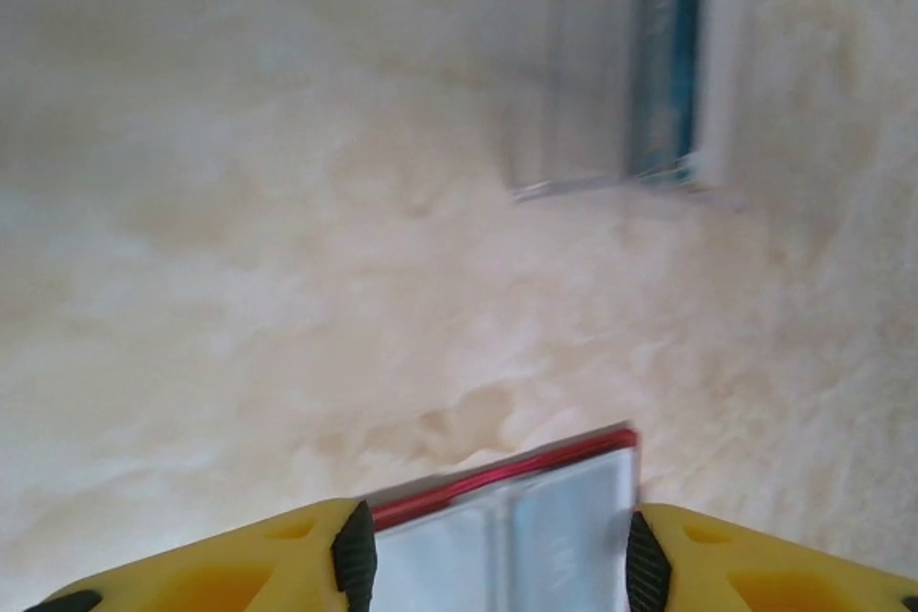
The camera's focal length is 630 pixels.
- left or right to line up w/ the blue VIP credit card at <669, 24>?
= right
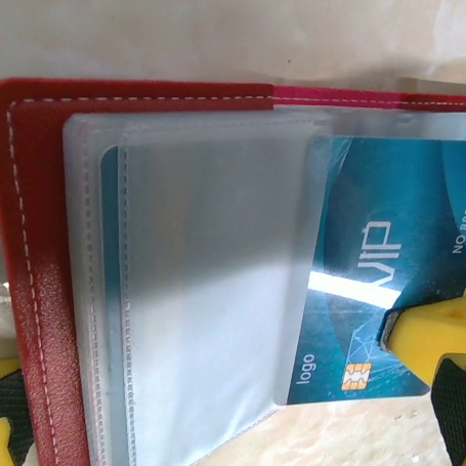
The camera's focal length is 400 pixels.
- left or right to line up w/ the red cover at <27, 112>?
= left
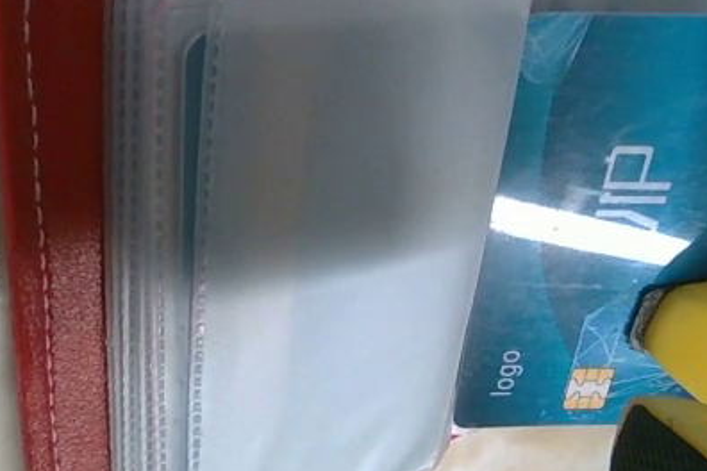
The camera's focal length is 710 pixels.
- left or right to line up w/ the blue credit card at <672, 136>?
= right
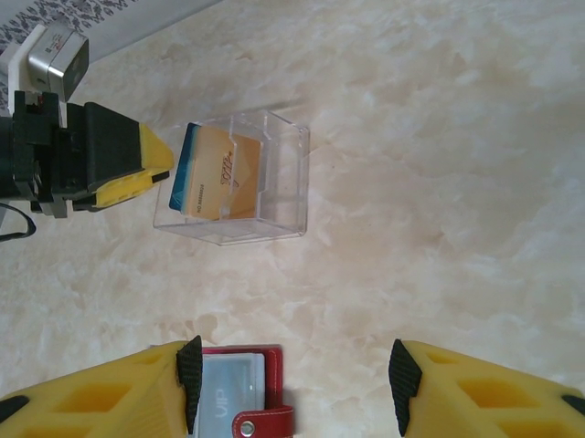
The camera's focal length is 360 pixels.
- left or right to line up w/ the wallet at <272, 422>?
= left
